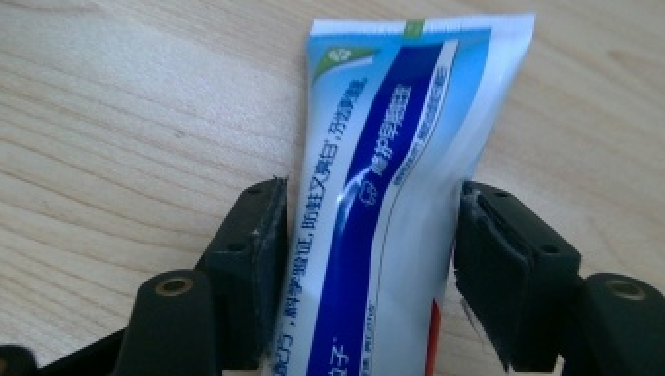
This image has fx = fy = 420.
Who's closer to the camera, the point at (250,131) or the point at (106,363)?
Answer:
The point at (106,363)
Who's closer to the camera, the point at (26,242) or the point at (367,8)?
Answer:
The point at (26,242)
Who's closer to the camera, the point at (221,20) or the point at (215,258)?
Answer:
The point at (215,258)
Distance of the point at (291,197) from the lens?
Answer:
Roughly 11.6 centimetres
